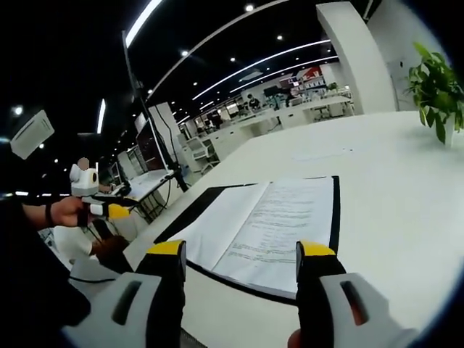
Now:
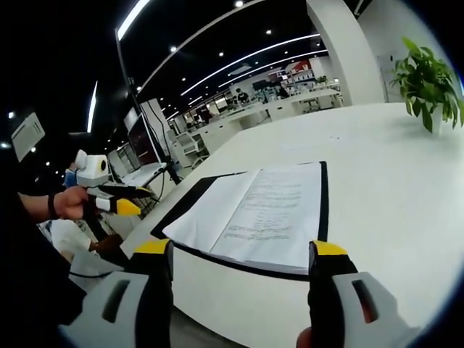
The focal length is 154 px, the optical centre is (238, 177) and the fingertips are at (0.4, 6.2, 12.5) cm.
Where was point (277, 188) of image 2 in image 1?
[287, 204]
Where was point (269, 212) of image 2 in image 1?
[277, 232]
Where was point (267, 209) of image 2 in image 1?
[275, 227]
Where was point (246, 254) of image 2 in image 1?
[251, 276]
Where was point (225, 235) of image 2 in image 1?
[229, 253]
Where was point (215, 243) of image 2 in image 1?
[219, 260]
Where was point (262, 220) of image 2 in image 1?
[269, 239]
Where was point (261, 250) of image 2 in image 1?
[266, 273]
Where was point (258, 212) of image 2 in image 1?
[265, 231]
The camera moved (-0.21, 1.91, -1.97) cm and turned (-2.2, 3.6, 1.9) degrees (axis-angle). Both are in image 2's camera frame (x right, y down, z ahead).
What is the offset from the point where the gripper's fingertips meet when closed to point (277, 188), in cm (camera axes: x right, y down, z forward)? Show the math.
Match in image 1: (287, 204)
Lens distortion: small
Without the rotation = (287, 204) rotated by (2.2, -3.6, -1.9) degrees = (277, 196)
Disparity in y = 196 - 188 = 8 px, too small to triangulate
Depth: about 35.6 cm
Right of the camera: about 9.3 cm
Down from the camera: about 2.5 cm
Offset = (right, down, depth) - fingertips = (9.3, 2.5, 35.6) - (0.4, 6.2, 12.5) = (8.9, -3.7, 23.1) cm
Is that point where the fingertips would close? no
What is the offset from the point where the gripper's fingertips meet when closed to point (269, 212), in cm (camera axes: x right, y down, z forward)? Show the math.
Match in image 1: (277, 232)
Lens distortion: too large to triangulate
Depth: about 29.8 cm
Right of the camera: about 6.3 cm
Down from the camera: about 7.1 cm
Offset = (right, down, depth) - fingertips = (6.3, 7.1, 29.8) - (0.4, 6.2, 12.5) = (5.9, 0.9, 17.3) cm
Is that point where the fingertips would close? no
